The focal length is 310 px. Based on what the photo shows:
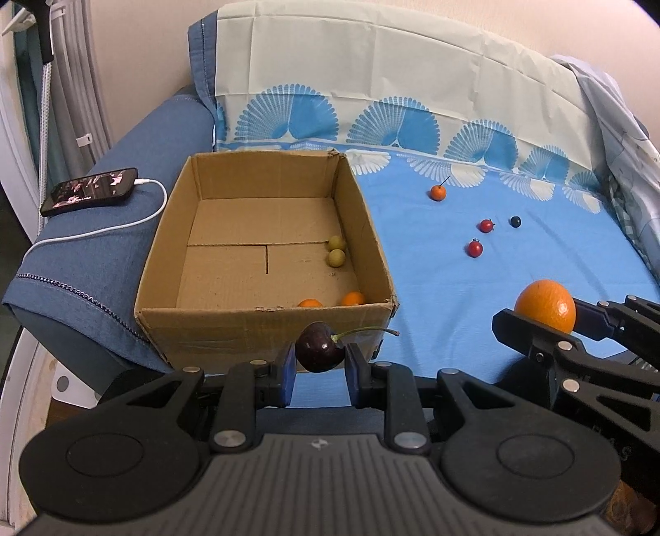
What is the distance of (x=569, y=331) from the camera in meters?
0.12

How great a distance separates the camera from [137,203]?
36.3cm

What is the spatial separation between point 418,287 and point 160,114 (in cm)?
67.4

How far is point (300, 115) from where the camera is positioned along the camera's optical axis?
0.72m

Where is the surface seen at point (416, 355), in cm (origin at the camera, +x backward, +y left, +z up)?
(-41.3, -13.4, -11.3)

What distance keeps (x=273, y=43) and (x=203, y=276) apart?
601 millimetres

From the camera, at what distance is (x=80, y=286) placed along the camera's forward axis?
26.2 cm

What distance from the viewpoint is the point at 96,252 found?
0.968ft

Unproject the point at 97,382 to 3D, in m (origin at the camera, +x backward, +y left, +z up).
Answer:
(-0.340, 0.330, -0.156)

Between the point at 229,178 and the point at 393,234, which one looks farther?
the point at 393,234

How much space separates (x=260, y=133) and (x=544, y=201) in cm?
86.3

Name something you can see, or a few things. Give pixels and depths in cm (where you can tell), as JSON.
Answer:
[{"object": "crumpled cloth", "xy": [619, 124]}, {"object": "cardboard box", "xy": [264, 326], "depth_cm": 31.0}, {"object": "phone", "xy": [89, 196], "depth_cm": 32.7}, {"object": "small orange fruit", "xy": [437, 193], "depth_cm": 66.3}, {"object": "dark cherry", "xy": [320, 347], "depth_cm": 14.1}, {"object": "backrest", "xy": [392, 95], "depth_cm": 70.1}]

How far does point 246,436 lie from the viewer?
0.06 metres

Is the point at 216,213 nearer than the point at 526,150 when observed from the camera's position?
Yes

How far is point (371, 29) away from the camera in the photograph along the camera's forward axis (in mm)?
585

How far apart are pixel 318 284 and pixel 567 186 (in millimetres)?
1071

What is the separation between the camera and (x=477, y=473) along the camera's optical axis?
0.148 feet

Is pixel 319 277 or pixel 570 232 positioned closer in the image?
pixel 319 277
